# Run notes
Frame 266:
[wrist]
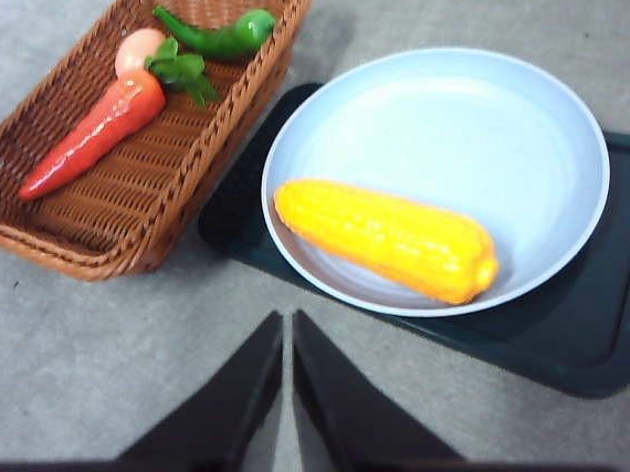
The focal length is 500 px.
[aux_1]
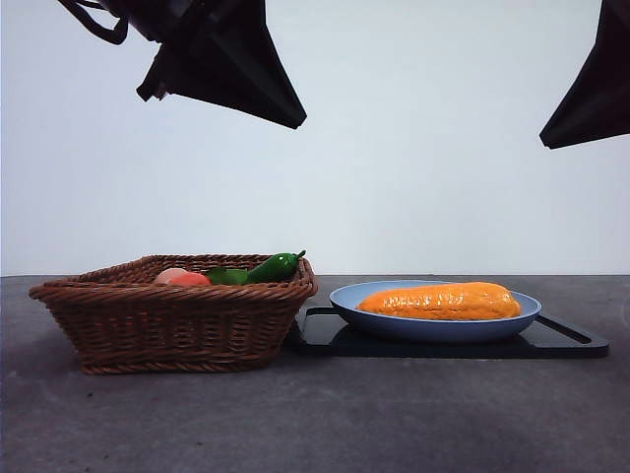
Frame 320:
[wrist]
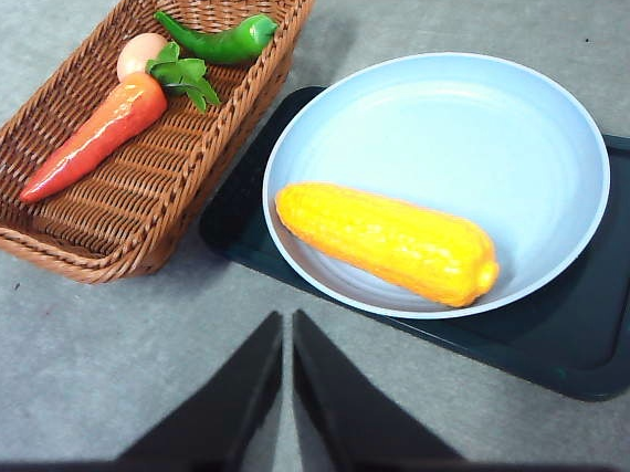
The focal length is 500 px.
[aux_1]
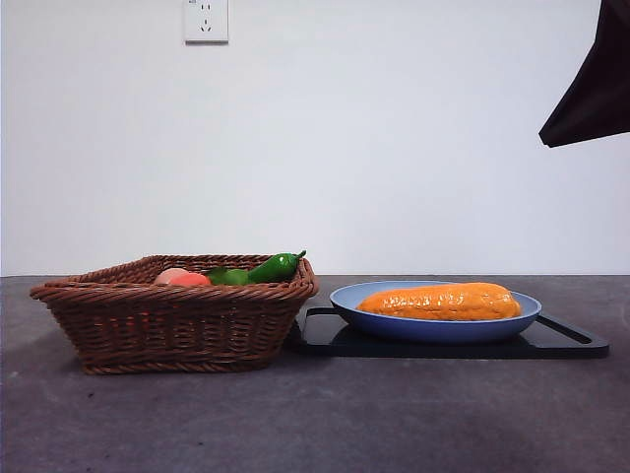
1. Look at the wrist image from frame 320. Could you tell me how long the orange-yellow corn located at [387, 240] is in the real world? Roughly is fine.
It measures roughly 13 cm.
